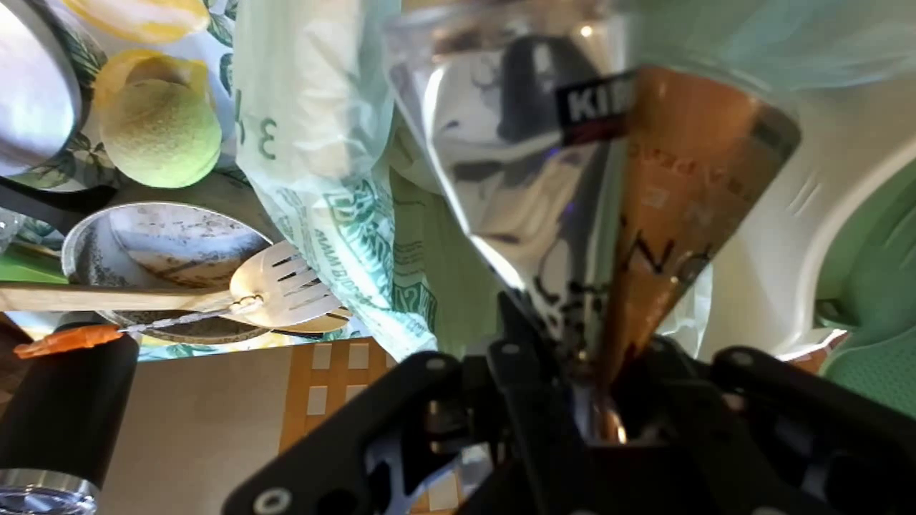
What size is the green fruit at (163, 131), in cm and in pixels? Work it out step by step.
Real size: about 6.5 cm
Opposite edges: (131, 177), (192, 92)
Apparent size = sqrt((192 - 131)^2 + (177 - 92)^2) = 105 px
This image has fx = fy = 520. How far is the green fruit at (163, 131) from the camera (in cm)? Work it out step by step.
Distance from the camera = focal length * real size / apparent size = 520 * 6.5 / 105 = 32.2 cm
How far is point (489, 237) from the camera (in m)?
0.126
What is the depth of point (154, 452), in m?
1.342
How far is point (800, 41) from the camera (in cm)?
15.1
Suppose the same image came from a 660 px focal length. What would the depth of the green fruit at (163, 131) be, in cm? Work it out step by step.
Distance from the camera = focal length * real size / apparent size = 660 * 6.5 / 105 = 40.9 cm
